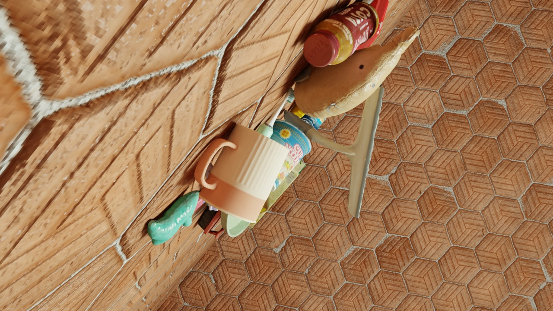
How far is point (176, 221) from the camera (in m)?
0.530
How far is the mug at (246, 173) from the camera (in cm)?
50.6
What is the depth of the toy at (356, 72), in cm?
60.3
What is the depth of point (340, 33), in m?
0.498
